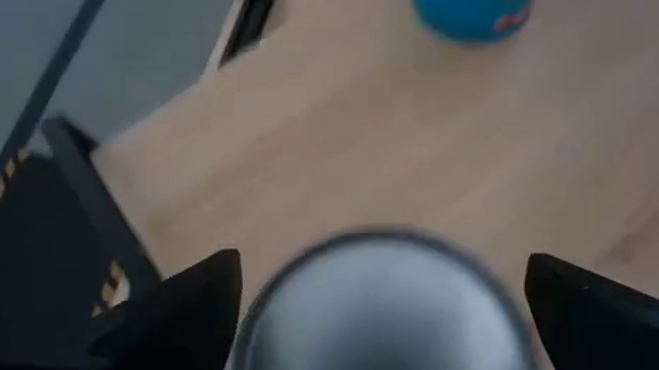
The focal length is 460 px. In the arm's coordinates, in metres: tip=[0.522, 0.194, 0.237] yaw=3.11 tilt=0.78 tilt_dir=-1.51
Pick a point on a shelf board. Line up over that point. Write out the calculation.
Shelf board: pixel (463, 151)
Where the gripper would land: (399, 333)
Offset right in the image ≈ 0.034 m
Offset up in the image ≈ 0.080 m
Image right, in the arm's axes = (cos(yaw), sin(yaw)) = (cos(3.11), sin(3.11)) = (-1.000, 0.032)
Image up, in the arm's axes = (-sin(yaw), cos(yaw)) = (-0.032, -1.000)
Move = offset right × image right + offset up × image up = 0.034 × (-1.000, 0.032) + 0.080 × (-0.032, -1.000) = (-0.037, -0.079) m
New position = tip + move = (0.522, 0.194) + (-0.037, -0.079) = (0.485, 0.115) m
Length of the move = √((-0.037)² + (-0.079)²) = 0.087 m
Lined up before the move (within 0.02 m)? 0.087 ≥ 0.02, so no
